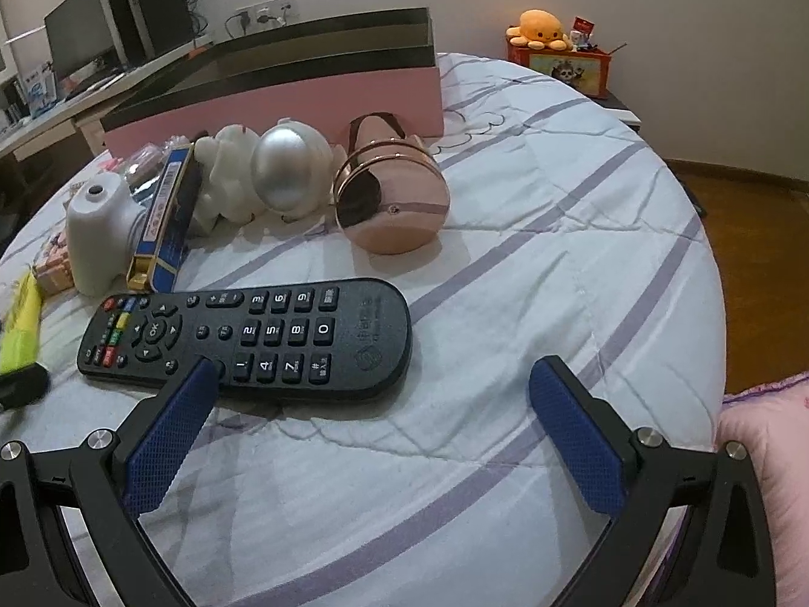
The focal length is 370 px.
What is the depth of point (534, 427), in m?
0.09
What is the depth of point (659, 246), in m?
0.13
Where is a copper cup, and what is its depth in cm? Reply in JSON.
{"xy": [389, 190], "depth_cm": 13.6}
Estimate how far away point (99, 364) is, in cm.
12.0
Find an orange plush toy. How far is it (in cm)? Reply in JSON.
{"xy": [541, 31], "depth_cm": 89.8}
